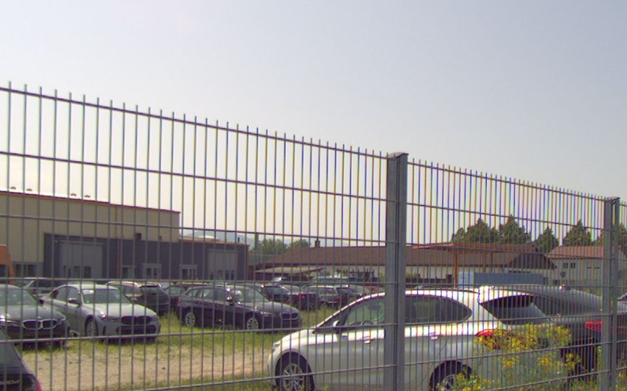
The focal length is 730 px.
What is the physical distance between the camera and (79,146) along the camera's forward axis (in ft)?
8.37

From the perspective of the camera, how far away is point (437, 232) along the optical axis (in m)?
3.92

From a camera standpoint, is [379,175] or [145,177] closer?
[145,177]

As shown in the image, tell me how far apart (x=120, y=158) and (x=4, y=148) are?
409 mm

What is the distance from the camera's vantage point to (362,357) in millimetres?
9633

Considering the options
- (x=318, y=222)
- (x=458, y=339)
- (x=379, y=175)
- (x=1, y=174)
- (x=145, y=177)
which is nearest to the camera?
(x=1, y=174)

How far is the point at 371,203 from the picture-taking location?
3531 millimetres

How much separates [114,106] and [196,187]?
0.46 metres

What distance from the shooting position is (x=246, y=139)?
118 inches

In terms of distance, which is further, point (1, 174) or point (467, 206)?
point (467, 206)

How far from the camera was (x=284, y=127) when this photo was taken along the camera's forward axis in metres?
3.16

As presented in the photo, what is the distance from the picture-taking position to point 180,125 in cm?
286

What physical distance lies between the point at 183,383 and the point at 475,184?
7900 millimetres

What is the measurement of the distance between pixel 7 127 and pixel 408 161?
6.83 feet

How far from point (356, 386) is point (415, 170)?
633 centimetres

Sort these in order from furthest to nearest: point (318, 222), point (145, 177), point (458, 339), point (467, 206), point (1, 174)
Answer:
point (458, 339), point (467, 206), point (318, 222), point (145, 177), point (1, 174)

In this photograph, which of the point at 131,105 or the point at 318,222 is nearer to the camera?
the point at 131,105

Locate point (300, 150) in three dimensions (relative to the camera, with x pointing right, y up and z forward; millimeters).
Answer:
(-62, 185, 3272)

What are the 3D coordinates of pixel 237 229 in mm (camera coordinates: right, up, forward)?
(-304, -131, 2914)

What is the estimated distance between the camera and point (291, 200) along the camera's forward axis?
3192 mm

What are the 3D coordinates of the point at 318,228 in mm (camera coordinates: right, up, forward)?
(21, -142, 3233)

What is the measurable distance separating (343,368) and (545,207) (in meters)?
5.68

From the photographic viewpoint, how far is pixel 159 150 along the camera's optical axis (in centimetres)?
275
